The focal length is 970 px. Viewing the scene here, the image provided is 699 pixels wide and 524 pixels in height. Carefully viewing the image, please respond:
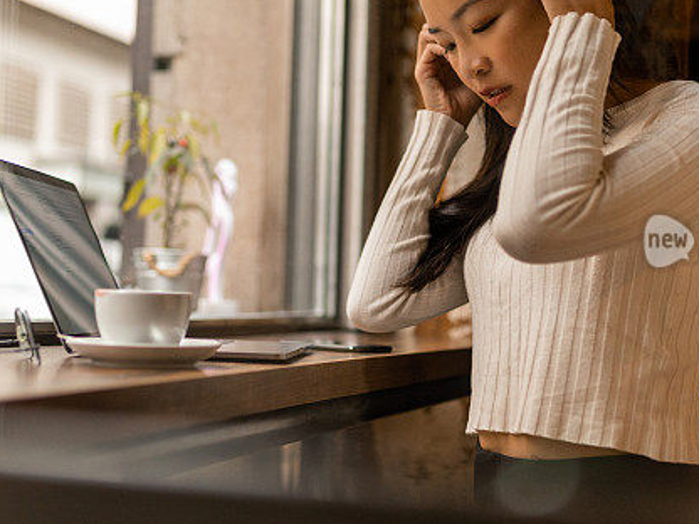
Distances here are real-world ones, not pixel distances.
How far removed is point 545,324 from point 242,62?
2.08ft

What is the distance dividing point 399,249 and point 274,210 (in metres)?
0.33

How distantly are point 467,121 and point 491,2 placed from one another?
0.13 m

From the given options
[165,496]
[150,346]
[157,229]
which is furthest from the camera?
[157,229]

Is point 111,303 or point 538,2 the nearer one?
point 538,2

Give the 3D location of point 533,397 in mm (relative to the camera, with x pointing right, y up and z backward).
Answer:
(106, -78, -561)

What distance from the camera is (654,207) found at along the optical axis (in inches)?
17.8

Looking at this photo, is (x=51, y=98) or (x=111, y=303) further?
(x=51, y=98)

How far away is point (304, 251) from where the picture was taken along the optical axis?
0.94 meters

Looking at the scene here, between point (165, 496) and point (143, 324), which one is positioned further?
point (143, 324)

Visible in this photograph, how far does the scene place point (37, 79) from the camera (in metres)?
1.26

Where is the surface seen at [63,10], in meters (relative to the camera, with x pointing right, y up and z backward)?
(-0.39, 0.34, -1.29)

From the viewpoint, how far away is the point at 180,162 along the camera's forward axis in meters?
1.28

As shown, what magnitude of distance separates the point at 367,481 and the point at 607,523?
110 mm

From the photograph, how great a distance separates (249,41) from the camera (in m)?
1.07

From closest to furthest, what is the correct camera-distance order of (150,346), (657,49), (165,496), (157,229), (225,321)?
1. (165,496)
2. (657,49)
3. (150,346)
4. (225,321)
5. (157,229)

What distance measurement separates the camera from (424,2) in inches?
25.4

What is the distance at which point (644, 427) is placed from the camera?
496 mm

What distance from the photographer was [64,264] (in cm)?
83

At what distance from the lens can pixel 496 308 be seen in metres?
0.61

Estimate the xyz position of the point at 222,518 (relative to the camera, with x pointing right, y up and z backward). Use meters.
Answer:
(-0.06, -0.11, -0.43)

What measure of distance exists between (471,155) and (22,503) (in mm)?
393

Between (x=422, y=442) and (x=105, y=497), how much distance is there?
18cm
